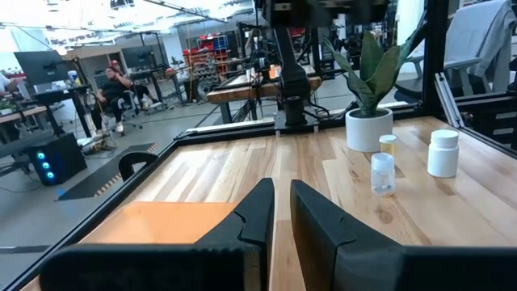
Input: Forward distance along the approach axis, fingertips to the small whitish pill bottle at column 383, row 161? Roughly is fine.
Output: 270 mm
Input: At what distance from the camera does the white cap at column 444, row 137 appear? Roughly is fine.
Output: 404 mm
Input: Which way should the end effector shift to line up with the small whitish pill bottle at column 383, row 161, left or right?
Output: Right
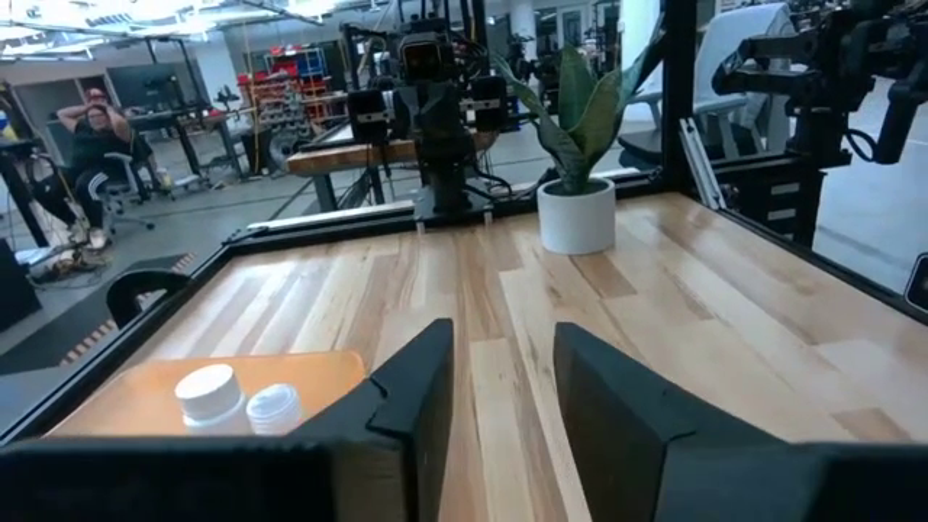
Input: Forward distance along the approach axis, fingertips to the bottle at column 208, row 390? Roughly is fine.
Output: 166 mm
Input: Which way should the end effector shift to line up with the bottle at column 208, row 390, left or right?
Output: Left
